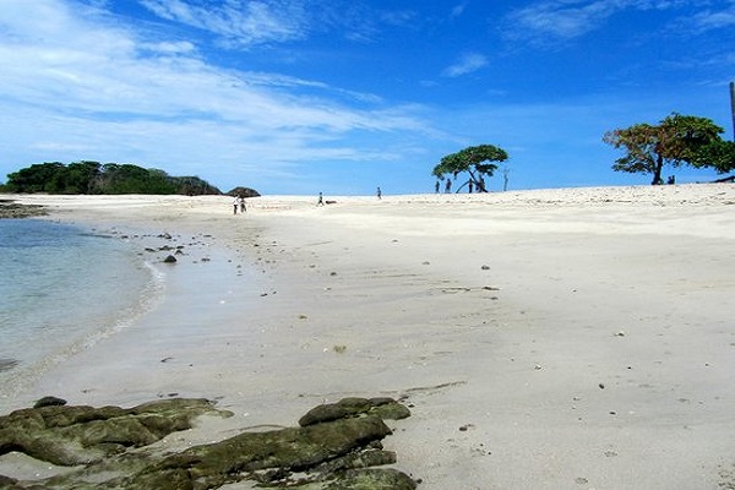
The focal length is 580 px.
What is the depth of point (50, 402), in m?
4.51
